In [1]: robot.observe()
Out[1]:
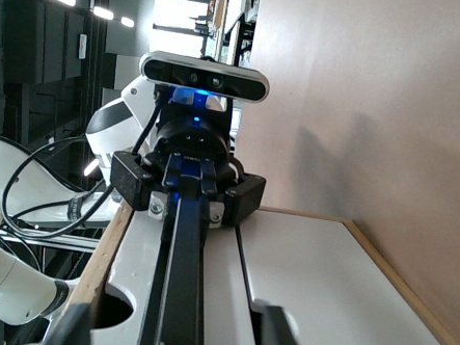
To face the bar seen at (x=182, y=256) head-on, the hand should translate 0.0 cm to the right and 1.9 cm up.
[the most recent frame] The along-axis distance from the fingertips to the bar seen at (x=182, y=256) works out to 2.8 cm.
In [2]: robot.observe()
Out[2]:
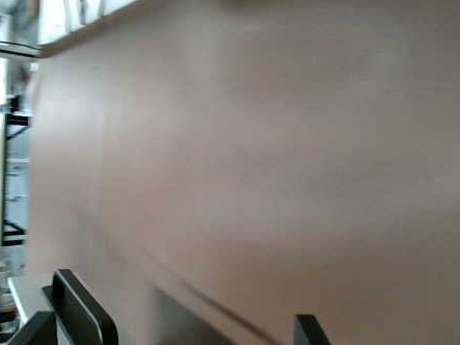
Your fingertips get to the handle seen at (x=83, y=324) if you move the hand 9.4 cm to the left, 9.2 cm down and 17.8 cm forward.
